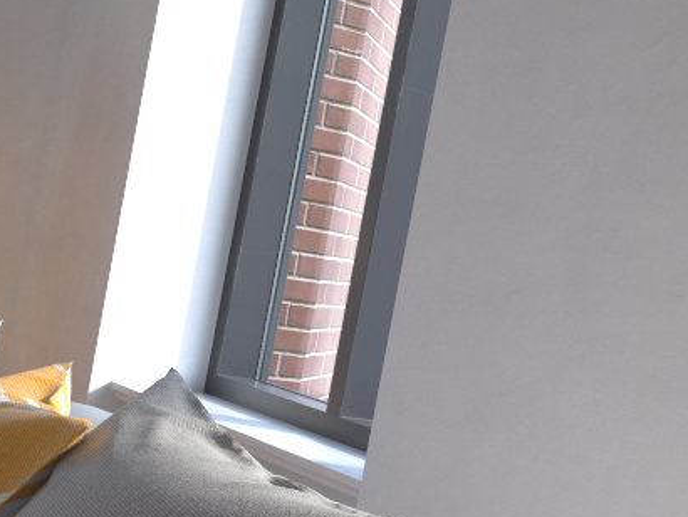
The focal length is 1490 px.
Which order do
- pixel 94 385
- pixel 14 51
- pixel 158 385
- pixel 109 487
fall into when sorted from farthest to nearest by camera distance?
1. pixel 14 51
2. pixel 94 385
3. pixel 158 385
4. pixel 109 487

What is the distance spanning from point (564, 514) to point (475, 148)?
70cm

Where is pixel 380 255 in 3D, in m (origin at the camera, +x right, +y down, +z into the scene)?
(0.09, -0.01, 3.54)

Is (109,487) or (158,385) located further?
(158,385)

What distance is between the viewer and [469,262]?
8.70 feet

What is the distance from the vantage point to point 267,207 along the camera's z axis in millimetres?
4086

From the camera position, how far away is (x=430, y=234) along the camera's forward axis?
2.76 meters

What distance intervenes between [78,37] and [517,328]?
2.25 meters

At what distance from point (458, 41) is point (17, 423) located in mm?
1557

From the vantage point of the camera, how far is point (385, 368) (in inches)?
111

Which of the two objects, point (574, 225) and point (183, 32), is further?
point (183, 32)

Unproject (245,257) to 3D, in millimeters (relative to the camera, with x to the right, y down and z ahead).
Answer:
(-268, -2, 4061)

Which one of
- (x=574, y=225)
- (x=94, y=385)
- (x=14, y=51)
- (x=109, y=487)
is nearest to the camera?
(x=109, y=487)

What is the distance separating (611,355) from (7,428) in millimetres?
1155

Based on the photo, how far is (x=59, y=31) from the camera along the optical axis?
4463 millimetres

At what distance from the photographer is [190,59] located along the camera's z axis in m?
3.98

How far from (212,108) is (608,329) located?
1929mm

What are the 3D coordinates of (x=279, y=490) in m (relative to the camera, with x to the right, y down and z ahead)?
(-0.05, 0.19, 1.23)

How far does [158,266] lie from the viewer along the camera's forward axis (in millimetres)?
3985

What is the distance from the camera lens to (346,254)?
384 centimetres

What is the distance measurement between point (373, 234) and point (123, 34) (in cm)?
103

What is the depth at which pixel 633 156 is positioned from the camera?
2.35 metres

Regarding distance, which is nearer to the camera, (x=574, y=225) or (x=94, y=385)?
(x=574, y=225)
